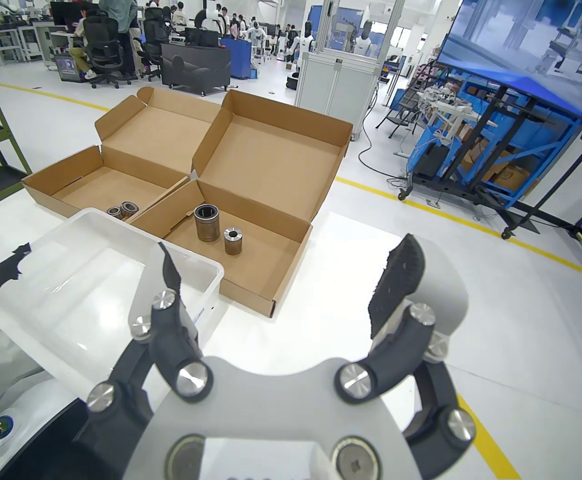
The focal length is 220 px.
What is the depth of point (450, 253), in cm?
151.9
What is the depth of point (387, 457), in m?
0.043
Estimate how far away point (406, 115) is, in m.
3.236
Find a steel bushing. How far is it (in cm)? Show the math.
Position in the image: (207, 220)
Endpoints: (206, 203), (208, 241)
Size in the image = √((208 - 206)² + (241 - 203)²) = 38 px
Real size ≈ 8.4 cm
Distance from the camera = focal length × real size / size in the image = 220 × 8.4 / 38 = 48.6 cm
